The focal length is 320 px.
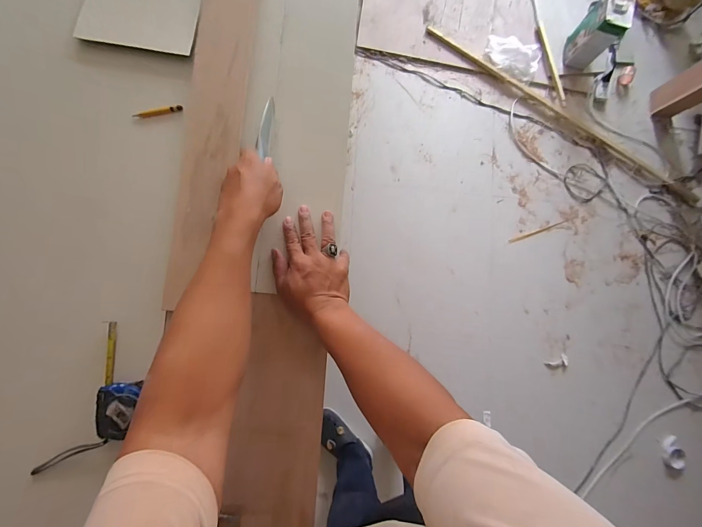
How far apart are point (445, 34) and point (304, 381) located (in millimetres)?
1593

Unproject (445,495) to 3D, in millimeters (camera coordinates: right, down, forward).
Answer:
(66, 161, 223)

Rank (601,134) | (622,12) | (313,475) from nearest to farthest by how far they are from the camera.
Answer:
(313,475)
(622,12)
(601,134)

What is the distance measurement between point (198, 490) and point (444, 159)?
4.536 feet

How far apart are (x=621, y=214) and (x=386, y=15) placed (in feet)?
4.387

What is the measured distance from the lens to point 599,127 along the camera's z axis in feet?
4.778

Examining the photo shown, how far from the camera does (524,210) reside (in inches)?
53.73

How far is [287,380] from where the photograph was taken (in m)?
0.479

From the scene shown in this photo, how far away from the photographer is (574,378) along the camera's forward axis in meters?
1.302

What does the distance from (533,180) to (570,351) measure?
72.5 centimetres

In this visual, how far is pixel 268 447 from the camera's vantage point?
1.529 ft

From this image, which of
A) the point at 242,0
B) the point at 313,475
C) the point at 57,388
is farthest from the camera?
the point at 57,388

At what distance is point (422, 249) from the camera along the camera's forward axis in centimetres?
130.0

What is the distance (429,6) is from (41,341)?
70.92 inches

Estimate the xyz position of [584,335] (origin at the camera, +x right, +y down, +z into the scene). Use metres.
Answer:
(0.951, 0.294, 1.313)

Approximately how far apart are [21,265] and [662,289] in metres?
2.125

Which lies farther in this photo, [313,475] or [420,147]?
[420,147]

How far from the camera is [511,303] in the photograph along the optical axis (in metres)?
1.349

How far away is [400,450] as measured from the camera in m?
0.300

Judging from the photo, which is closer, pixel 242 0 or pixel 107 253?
pixel 242 0

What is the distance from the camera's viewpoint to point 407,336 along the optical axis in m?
1.257

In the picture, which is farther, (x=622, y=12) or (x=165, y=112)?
(x=622, y=12)

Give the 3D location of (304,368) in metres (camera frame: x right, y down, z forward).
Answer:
(-0.070, 0.158, 0.482)
